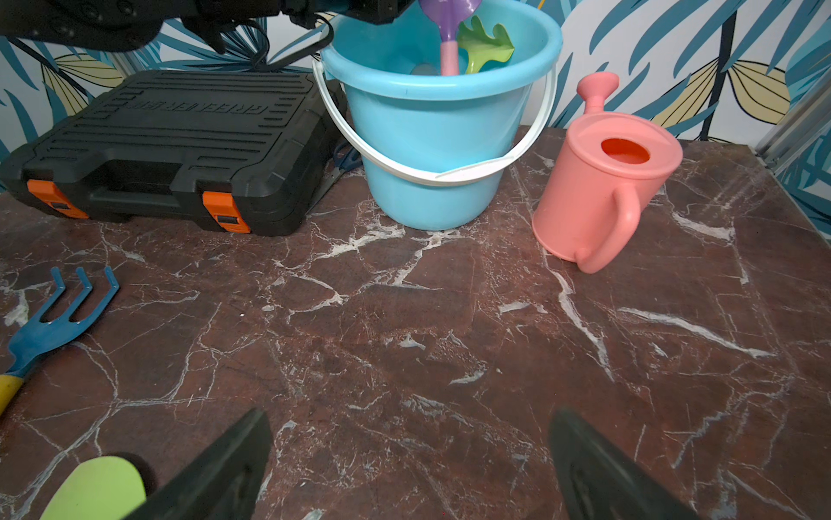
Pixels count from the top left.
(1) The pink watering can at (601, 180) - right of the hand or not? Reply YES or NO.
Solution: YES
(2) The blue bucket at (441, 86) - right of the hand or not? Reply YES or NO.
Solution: YES
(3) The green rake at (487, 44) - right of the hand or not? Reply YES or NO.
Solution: YES
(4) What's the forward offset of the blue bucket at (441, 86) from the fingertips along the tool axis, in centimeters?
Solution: Roughly 17.0 centimeters.
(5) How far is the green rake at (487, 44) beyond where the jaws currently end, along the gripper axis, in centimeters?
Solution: 32.4 centimeters.
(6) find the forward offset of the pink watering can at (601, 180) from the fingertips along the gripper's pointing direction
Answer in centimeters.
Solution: The pink watering can at (601, 180): 19.8 centimeters.
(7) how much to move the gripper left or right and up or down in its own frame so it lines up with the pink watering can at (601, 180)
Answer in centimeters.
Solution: You'd move 17.0 centimeters right and 2.8 centimeters up.
